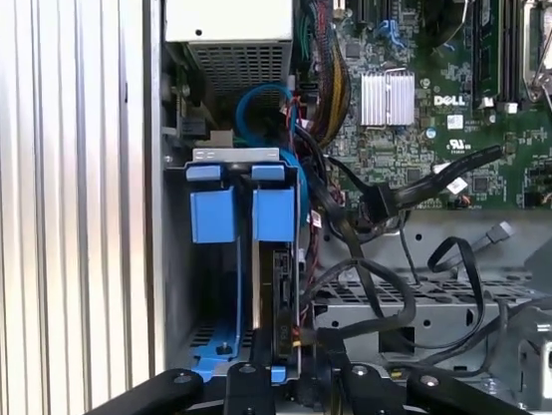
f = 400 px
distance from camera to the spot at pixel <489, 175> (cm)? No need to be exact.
About 34 cm

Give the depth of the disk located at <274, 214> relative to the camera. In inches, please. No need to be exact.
About 8 in

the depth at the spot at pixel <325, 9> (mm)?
About 264 mm

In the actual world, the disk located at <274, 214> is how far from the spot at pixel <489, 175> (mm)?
About 232 mm

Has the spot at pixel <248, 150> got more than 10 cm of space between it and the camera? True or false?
True

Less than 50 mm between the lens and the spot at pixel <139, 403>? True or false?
False

